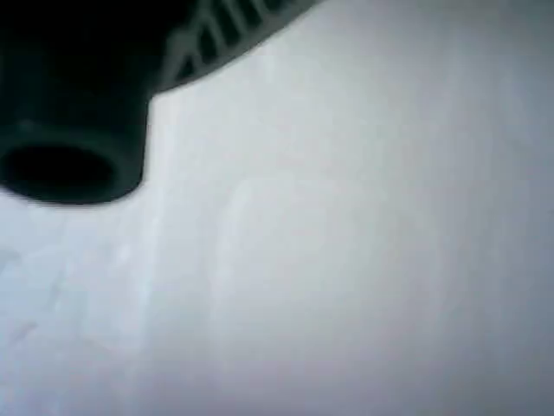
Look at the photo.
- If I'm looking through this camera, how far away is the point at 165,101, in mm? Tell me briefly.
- Estimated at 203 millimeters.
